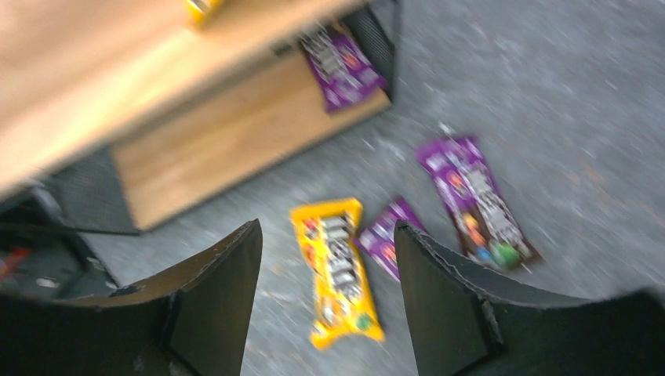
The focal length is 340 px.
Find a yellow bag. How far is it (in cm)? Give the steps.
Pixel: (337, 274)
Edges: (325, 201), (346, 333)
Span in the image = √((346 − 325)² + (333 − 201)²) = 134 px
True span ≈ 12.0 cm
Depth = focal length × true span / span in the image = 340 × 12.0 / 134 = 30.4 cm
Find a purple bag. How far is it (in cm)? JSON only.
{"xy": [384, 235], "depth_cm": 30.8}
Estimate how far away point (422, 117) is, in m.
0.34
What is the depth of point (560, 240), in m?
0.30
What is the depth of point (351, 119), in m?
0.33
